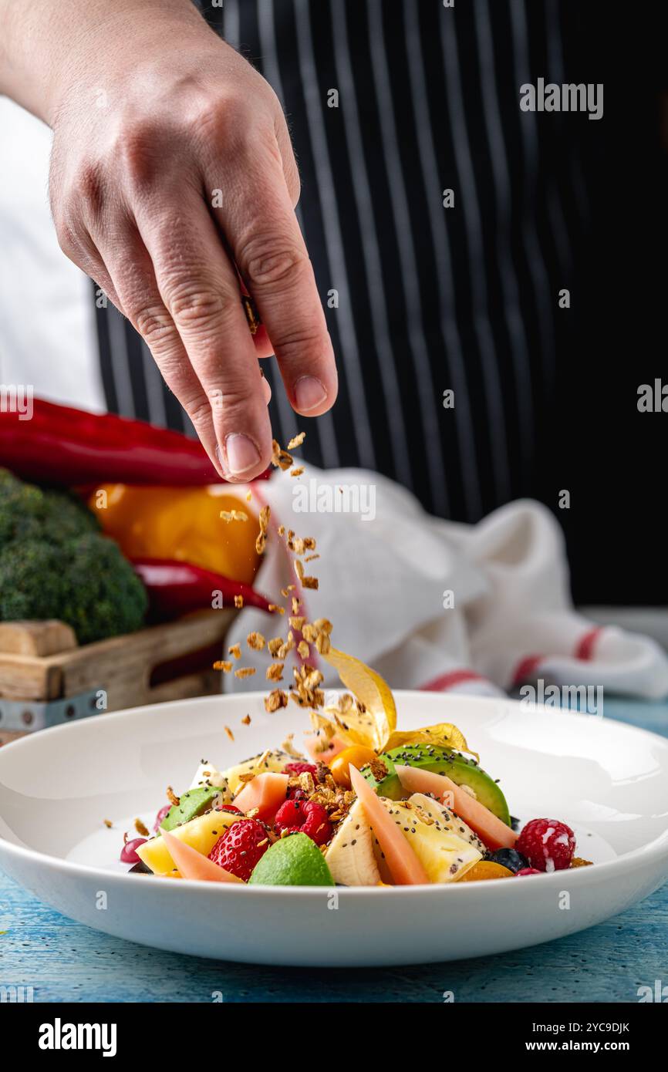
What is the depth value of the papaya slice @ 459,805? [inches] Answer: Its depth is about 23.3in.
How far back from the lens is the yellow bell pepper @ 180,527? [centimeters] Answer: About 87.1cm.
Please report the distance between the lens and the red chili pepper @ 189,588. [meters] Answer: Approximately 0.846m.
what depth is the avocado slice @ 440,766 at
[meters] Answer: The avocado slice @ 440,766 sits about 0.607m away.
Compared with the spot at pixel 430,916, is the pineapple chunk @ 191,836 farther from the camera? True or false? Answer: true
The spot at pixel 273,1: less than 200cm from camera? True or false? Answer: true
